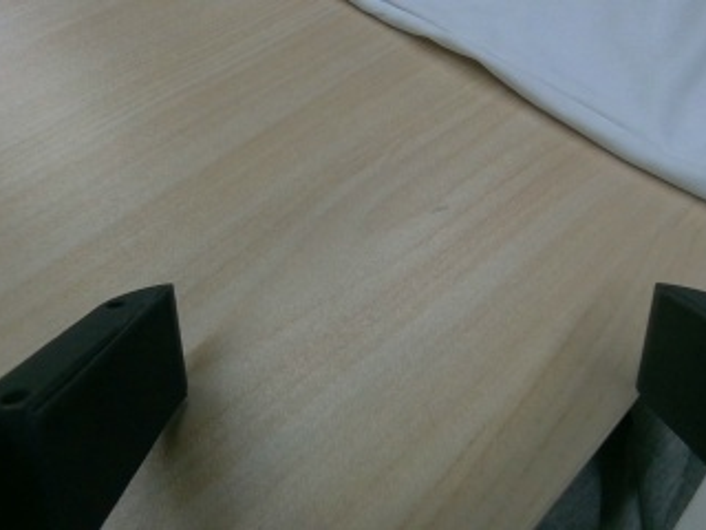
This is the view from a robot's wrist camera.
- Tell me the distance from the camera to the spot at pixel column 210, row 376. Use mm.
= 103
- Guess how far the spot at pixel column 682, row 153 is from the lens. Use mm.
= 127
- Can you see whether the spot at pixel column 257, row 486 or the spot at pixel column 303, row 155 is farther from the camera?
= spot at pixel column 303, row 155
- How much farther from the camera is the spot at pixel column 199, row 367 than the spot at pixel column 133, row 299, in mm?
= 25
- Does the gap between the lens and the spot at pixel column 543, row 210 exceed 80 millimeters? (yes/no)
= yes
- Using depth, how far is the spot at pixel column 303, row 155 from the spot at pixel column 257, row 486, in mm?
= 84
- Calculate the distance from the spot at pixel column 682, row 153 to the spot at pixel column 543, row 210. Use mm.
= 45
- need distance the spot at pixel column 210, row 376 to the spot at pixel column 199, row 367
Use mm.
= 3
